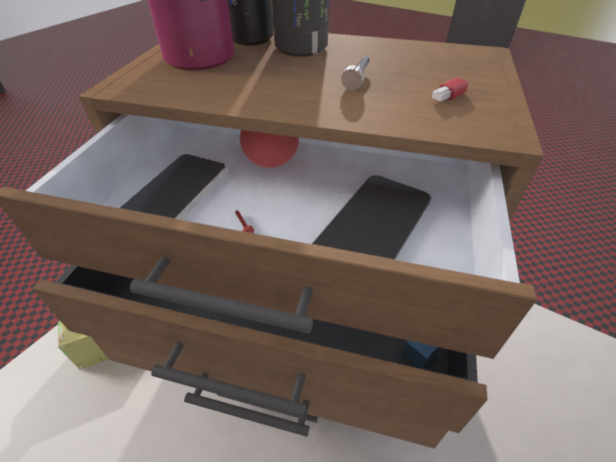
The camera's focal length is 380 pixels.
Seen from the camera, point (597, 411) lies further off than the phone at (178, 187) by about 221 millimetres.
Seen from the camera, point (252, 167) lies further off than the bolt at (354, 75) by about 75 millimetres.
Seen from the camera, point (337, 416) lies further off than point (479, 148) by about 101 millimetres.
